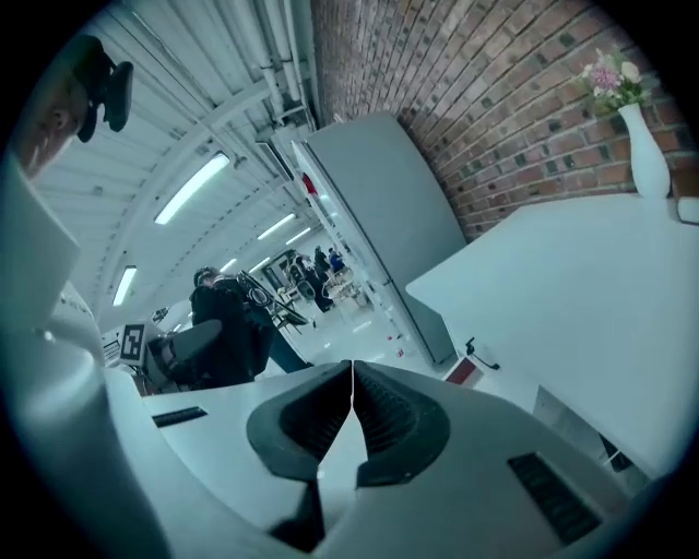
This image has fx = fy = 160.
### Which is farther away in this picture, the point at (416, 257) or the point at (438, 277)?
point at (416, 257)

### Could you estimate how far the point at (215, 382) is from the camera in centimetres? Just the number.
16.9

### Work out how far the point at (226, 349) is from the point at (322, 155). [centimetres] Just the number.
83.8

